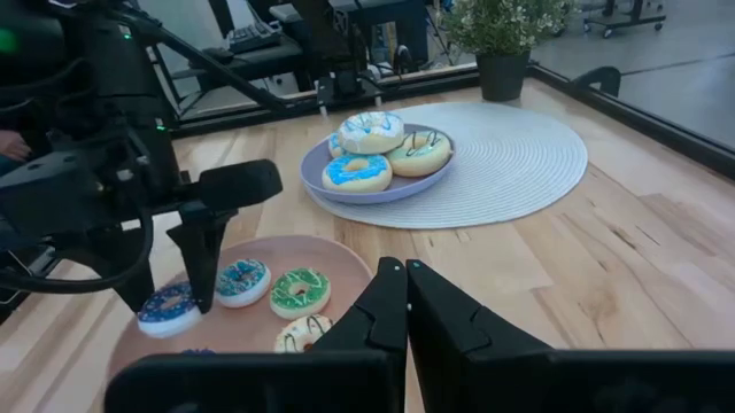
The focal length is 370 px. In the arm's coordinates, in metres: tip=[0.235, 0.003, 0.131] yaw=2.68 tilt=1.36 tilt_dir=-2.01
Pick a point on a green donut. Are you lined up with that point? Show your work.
Green donut: at (302, 287)
Going straight down, the gripper lands: below the image
Gap right in the image ~ -0.078 m
Gap up in the image ~ 0.136 m
Image right, in the arm's axes = (cos(yaw), sin(yaw)) = (cos(2.68), sin(2.68)) = (-0.895, 0.445)
Image up, in the arm's axes = (-sin(yaw), cos(yaw)) = (-0.445, -0.895)
Move = gap right * image right + gap up * image up = -0.078 * (-0.895, 0.445) + 0.136 * (-0.445, -0.895) = (0.009, -0.156) m
New position = tip + move = (0.235, 0.003) + (0.009, -0.156) = (0.244, -0.153) m
Length of the move = sqrt(0.009**2 + (-0.156)**2) = 0.156 m
Lined up (within 0.02 m)? 0.156 >= 0.02, so no
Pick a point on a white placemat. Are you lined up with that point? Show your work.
White placemat: at (519, 165)
Going straight down, the gripper lands: below the image
Gap right in the image ~ 0.157 m
Gap up in the image ~ 0.324 m
Image right, in the arm's axes = (cos(yaw), sin(yaw)) = (cos(2.68), sin(2.68)) = (-0.895, 0.445)
Image up, in the arm's axes = (-sin(yaw), cos(yaw)) = (-0.445, -0.895)
Move = gap right * image right + gap up * image up = 0.157 * (-0.895, 0.445) + 0.324 * (-0.445, -0.895) = (-0.285, -0.220) m
New position = tip + move = (0.235, 0.003) + (-0.285, -0.220) = (-0.050, -0.217) m
Length of the move = sqrt((-0.285)**2 + (-0.220)**2) = 0.360 m
Lined up (within 0.02 m)? 0.360 >= 0.02, so no
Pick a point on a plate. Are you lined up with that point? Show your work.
Plate: at (404, 187)
Going straight down, the gripper lands: below the image
Gap right in the image ~ 0.015 m
Gap up in the image ~ 0.268 m
Image right, in the arm's axes = (cos(yaw), sin(yaw)) = (cos(2.68), sin(2.68)) = (-0.895, 0.445)
Image up, in the arm's axes = (-sin(yaw), cos(yaw)) = (-0.445, -0.895)
Move = gap right * image right + gap up * image up = 0.015 * (-0.895, 0.445) + 0.268 * (-0.445, -0.895) = (-0.133, -0.233) m
New position = tip + move = (0.235, 0.003) + (-0.133, -0.233) = (0.102, -0.230) m
Length of the move = sqrt((-0.133)**2 + (-0.233)**2) = 0.268 m
Lined up (within 0.02 m)? 0.268 >= 0.02, so no
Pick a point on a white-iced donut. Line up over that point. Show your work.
White-iced donut: at (371, 131)
Going straight down, the gripper lands: below the image
Gap right in the image ~ -0.017 m
Gap up in the image ~ 0.335 m
Image right, in the arm's axes = (cos(yaw), sin(yaw)) = (cos(2.68), sin(2.68)) = (-0.895, 0.445)
Image up, in the arm's axes = (-sin(yaw), cos(yaw)) = (-0.445, -0.895)
Move = gap right * image right + gap up * image up = -0.017 * (-0.895, 0.445) + 0.335 * (-0.445, -0.895) = (-0.134, -0.307) m
New position = tip + move = (0.235, 0.003) + (-0.134, -0.307) = (0.101, -0.304) m
Length of the move = sqrt((-0.134)**2 + (-0.307)**2) = 0.335 m
Lined up already (within 0.02 m)? 0.335 >= 0.02, so no
